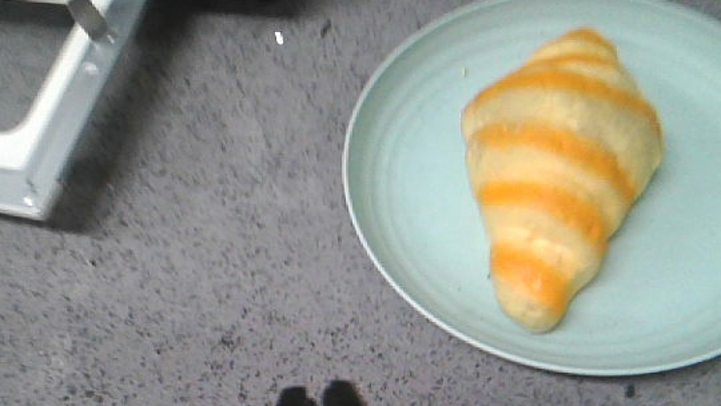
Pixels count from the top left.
Input: Quick check: the bread wider than 190 mm?
Output: nope
Input: What is the distance between the camera and the pale green plate?
Output: ~307 mm
Input: Find the real distance, not the image one, between the bread seen at (561, 163) and the pale green plate seen at (414, 205).
Output: ~71 mm
